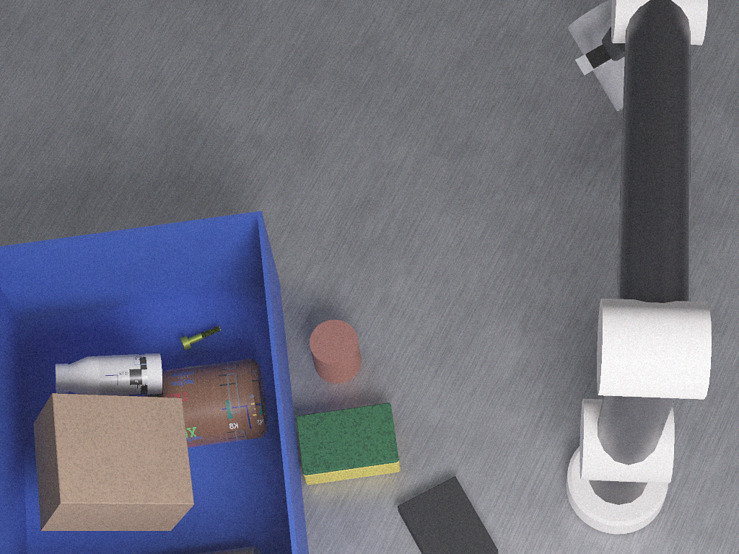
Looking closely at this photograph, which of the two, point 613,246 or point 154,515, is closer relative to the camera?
point 154,515

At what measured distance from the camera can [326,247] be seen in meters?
1.901

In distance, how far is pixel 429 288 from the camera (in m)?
1.871

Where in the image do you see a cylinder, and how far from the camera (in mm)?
[335,351], 1784 mm

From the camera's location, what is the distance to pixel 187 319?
1869 mm

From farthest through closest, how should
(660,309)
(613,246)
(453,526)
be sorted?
1. (613,246)
2. (453,526)
3. (660,309)

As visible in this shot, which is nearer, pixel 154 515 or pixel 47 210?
pixel 154 515

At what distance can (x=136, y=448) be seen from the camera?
163.5 centimetres

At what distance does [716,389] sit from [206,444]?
0.550 meters

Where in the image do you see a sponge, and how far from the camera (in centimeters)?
[348, 443], 175.6 centimeters

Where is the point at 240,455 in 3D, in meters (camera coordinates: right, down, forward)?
(-0.138, 0.192, 1.794)

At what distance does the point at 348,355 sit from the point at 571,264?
283 mm

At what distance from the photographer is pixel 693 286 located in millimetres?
1851

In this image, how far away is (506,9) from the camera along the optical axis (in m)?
2.027

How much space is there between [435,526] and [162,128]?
59.4 centimetres

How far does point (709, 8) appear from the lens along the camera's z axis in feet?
6.593

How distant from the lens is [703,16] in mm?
1577

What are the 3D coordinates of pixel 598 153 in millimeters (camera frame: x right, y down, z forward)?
(265, -143, 1932)

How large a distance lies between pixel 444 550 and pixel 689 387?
1.519ft
